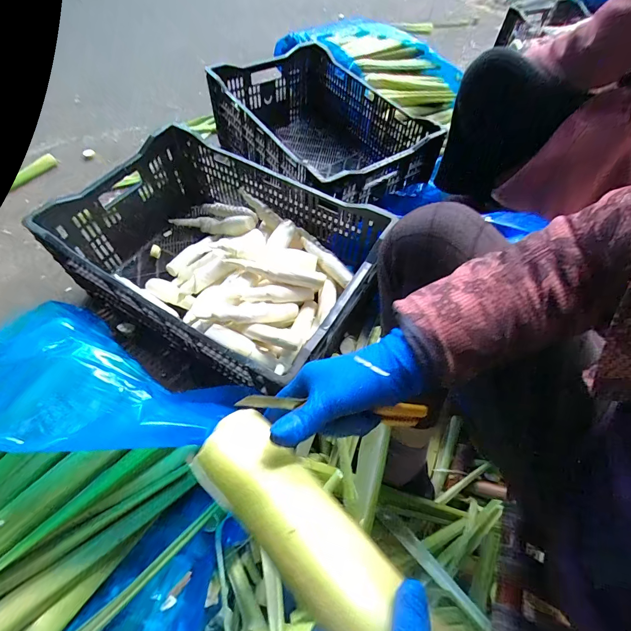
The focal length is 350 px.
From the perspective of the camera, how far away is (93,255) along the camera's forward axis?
77.4cm

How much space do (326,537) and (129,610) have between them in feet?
1.482

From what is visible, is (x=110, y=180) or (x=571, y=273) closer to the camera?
(x=571, y=273)

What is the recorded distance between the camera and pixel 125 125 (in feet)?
3.954

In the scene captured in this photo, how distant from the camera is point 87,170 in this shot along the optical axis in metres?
1.087

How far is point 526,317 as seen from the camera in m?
0.293

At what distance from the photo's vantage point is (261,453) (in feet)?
0.935

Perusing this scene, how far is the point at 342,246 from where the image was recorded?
79.4 centimetres

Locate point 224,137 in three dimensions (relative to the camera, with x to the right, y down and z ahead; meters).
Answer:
(-0.279, -0.543, 1.078)

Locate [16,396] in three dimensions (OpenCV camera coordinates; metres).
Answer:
(-0.418, 0.113, 0.493)

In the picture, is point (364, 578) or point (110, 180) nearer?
point (364, 578)

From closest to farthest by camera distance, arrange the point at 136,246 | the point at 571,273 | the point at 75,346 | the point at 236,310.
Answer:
1. the point at 571,273
2. the point at 75,346
3. the point at 236,310
4. the point at 136,246

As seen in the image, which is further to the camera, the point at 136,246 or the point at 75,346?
the point at 136,246

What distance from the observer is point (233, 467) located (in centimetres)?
27.8

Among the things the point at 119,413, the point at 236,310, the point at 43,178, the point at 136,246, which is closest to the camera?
the point at 119,413

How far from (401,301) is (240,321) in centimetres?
40.7

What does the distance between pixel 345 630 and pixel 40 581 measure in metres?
0.508

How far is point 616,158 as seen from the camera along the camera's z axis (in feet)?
2.358

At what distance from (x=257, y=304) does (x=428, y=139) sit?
0.578 meters

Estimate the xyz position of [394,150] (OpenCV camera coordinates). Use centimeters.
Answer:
(23.3, -48.5, 103.9)

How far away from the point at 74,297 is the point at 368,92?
0.908 m

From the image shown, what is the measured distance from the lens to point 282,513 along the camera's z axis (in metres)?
0.266

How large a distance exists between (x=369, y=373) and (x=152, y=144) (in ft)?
2.524
